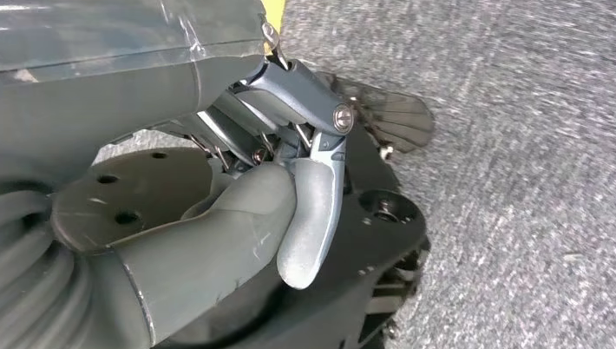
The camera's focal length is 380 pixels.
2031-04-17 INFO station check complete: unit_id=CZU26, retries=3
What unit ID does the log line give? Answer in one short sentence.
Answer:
The unit ID is CZU26.
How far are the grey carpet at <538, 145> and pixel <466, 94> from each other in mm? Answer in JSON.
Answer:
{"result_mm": 95}
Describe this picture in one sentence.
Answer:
A dark grey robotic hand with jointed fingers is seen up close, with black mechanical parts behind it and a speckled grey carpet below.
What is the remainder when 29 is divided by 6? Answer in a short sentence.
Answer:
The remainder is 5.
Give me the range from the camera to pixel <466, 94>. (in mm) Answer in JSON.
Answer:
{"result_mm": 418}
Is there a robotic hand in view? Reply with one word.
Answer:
Yes
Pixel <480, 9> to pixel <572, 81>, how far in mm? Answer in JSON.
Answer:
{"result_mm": 117}
